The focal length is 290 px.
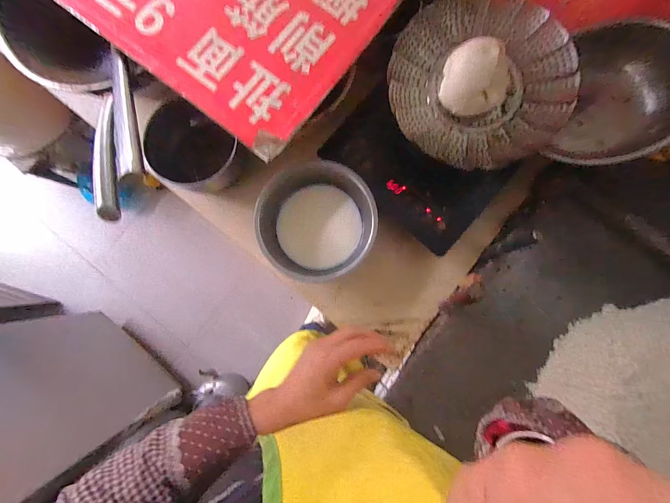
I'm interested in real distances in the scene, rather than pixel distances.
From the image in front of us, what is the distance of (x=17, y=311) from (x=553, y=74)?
6.568 ft

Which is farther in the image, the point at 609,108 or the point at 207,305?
the point at 207,305

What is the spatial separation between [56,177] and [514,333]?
6.383 ft

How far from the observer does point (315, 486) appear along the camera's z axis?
207 mm

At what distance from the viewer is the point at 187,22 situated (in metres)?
0.432

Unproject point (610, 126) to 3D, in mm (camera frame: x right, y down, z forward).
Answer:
(437, -199, 458)

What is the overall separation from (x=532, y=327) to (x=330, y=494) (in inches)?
19.83

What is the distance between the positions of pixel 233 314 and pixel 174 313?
0.314 metres

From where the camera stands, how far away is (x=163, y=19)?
431 millimetres

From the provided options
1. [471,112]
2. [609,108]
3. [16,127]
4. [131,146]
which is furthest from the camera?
[16,127]

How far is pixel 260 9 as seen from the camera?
0.433 m

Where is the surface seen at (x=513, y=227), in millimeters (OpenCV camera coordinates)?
(329, -45, 530)

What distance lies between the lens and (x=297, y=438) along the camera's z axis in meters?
0.260

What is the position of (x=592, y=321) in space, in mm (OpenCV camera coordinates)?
(468, 127, 525)

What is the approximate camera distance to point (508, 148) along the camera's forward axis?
41.7 cm

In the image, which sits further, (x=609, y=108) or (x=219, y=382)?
(x=219, y=382)

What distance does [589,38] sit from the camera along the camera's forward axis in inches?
17.24

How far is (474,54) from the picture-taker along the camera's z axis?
0.374 metres

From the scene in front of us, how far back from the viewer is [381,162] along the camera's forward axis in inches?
20.52

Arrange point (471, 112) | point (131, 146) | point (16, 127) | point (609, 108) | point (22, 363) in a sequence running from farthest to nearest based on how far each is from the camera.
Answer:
point (22, 363)
point (16, 127)
point (609, 108)
point (471, 112)
point (131, 146)

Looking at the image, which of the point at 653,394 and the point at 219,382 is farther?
the point at 219,382

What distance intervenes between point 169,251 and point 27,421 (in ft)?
3.634

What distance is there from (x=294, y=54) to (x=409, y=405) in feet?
1.980
